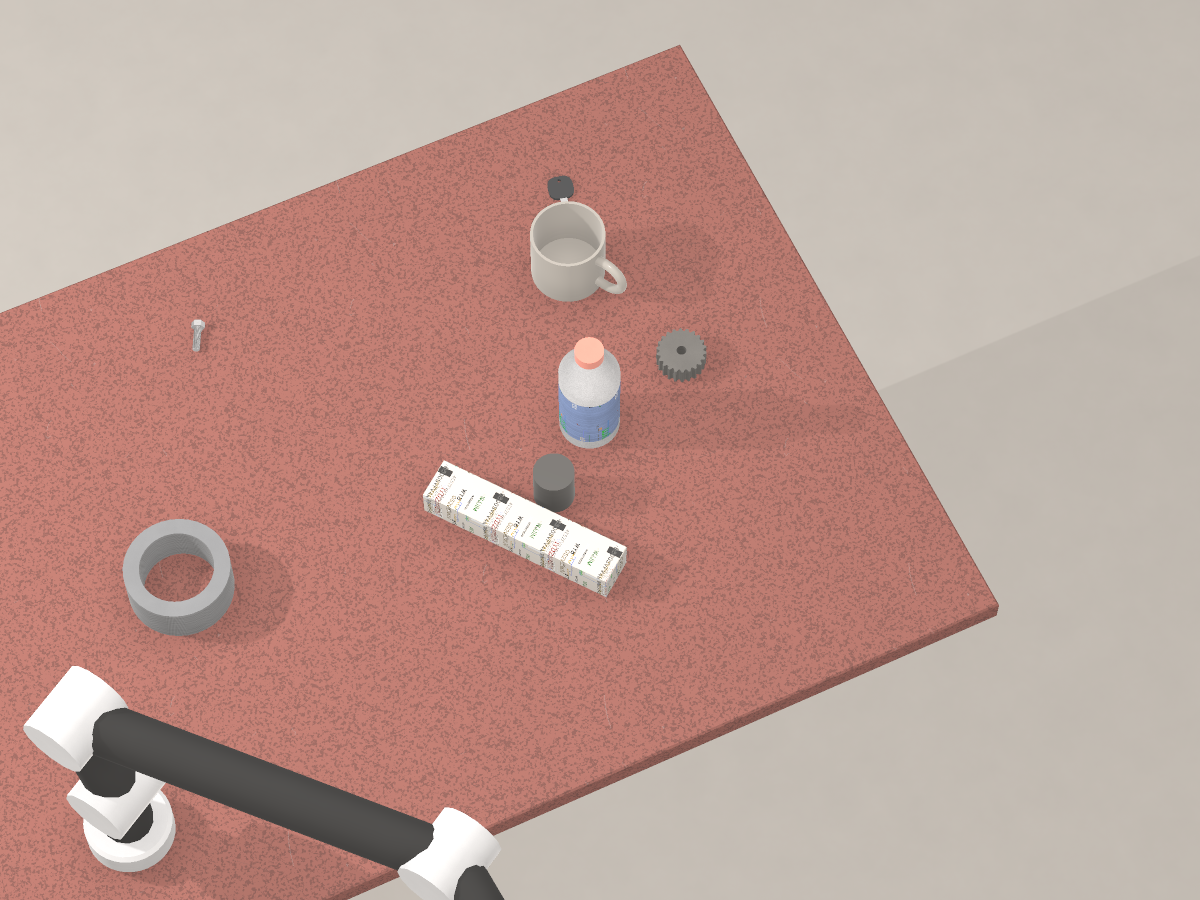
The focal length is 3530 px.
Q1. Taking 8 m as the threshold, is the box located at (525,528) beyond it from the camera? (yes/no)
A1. No

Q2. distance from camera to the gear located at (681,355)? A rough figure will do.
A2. Around 3.7 m

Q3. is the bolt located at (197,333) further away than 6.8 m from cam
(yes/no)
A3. No

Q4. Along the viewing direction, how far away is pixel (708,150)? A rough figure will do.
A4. Around 3.8 m

